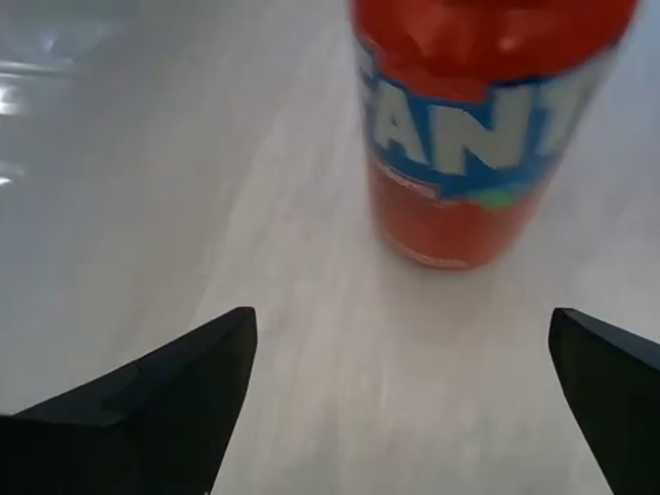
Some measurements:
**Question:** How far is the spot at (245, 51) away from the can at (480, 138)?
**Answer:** approx. 0.198 m

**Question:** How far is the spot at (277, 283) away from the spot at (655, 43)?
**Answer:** approx. 0.233 m

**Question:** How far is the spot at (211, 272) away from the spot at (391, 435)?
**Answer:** approx. 0.104 m

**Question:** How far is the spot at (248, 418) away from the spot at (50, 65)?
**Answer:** approx. 0.253 m

